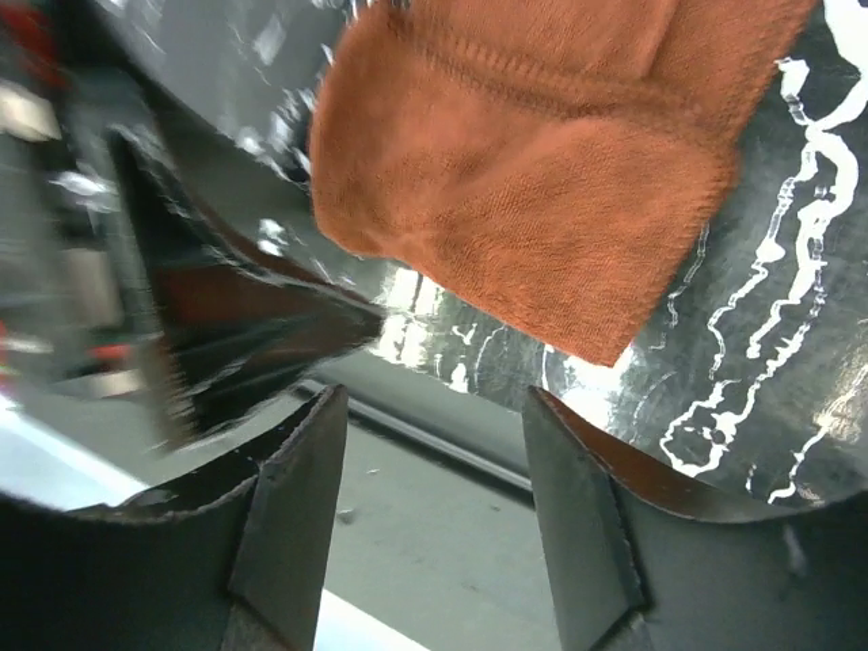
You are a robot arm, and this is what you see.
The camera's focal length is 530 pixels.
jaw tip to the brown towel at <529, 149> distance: 10.0 centimeters
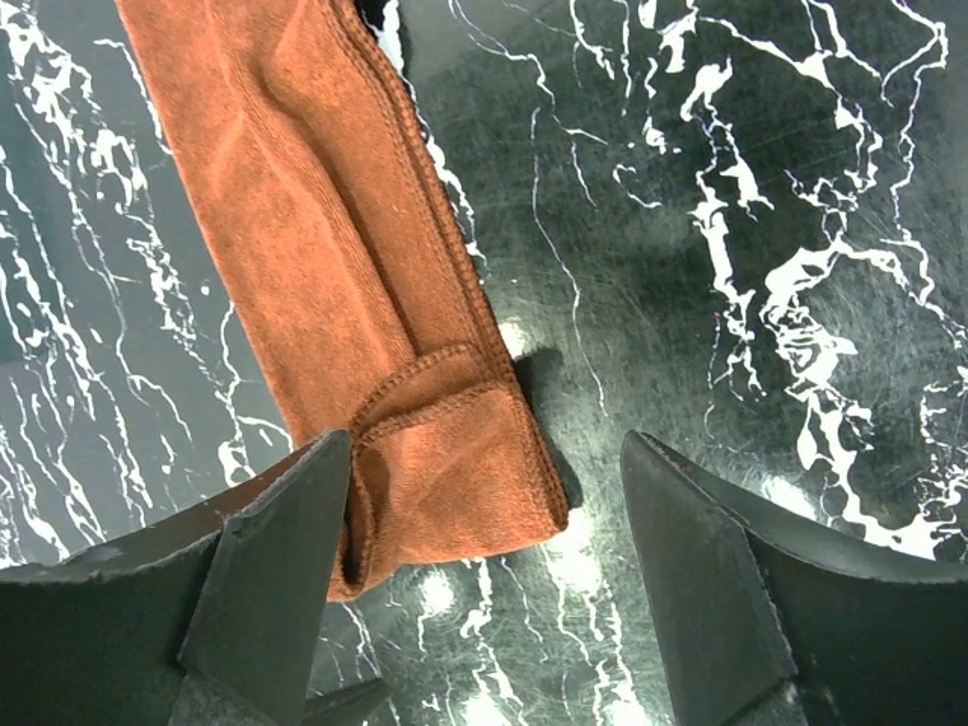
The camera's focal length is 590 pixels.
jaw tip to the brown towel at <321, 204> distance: 16.4 centimeters
